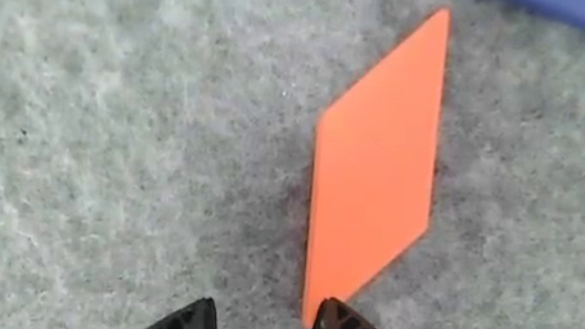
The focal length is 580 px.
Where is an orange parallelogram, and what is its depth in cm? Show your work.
Location: (376, 138)
Edges: (314, 161), (432, 174)
Apparent span = sqrt((432 - 314)^2 + (174 - 161)^2) = 119 px
Physical span ≈ 2.6 cm
Depth = focal length * physical span / apparent span = 580 * 2.6 / 119 = 12.7 cm
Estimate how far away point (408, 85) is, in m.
0.125
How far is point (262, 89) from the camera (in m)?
0.131
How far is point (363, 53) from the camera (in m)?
0.131
